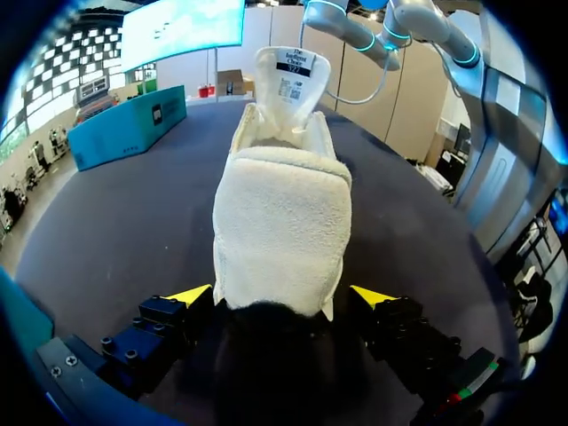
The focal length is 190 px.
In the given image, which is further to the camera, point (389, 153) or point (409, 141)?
point (409, 141)

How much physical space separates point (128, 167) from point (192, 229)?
28.2 centimetres

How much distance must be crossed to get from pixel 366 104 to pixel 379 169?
84.67 inches

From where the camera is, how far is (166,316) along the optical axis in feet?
0.186

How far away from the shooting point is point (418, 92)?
155.1 centimetres

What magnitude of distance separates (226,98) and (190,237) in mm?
1751

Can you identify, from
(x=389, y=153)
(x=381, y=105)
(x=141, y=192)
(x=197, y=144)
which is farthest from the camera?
(x=381, y=105)

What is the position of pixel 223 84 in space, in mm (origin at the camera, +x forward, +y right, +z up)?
(1352, -545, 1222)

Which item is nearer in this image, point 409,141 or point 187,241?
point 187,241

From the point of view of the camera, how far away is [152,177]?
261 mm

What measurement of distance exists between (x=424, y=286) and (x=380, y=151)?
362 mm

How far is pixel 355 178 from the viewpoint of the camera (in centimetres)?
28.4

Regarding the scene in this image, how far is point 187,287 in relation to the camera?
0.453ft

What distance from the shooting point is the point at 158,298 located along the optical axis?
0.068m

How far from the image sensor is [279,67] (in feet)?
0.447

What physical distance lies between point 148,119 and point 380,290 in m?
0.554

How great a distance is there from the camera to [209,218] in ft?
0.656

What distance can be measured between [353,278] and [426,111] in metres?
2.905

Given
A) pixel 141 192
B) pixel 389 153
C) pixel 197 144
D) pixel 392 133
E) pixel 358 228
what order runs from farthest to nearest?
pixel 392 133, pixel 389 153, pixel 197 144, pixel 141 192, pixel 358 228

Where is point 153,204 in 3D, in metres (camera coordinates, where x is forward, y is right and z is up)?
(0.211, -0.174, 0.017)

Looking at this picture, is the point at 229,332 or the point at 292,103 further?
the point at 292,103

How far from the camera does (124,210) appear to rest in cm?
19.8

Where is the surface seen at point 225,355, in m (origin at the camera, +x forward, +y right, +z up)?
(0.102, -0.040, -0.098)
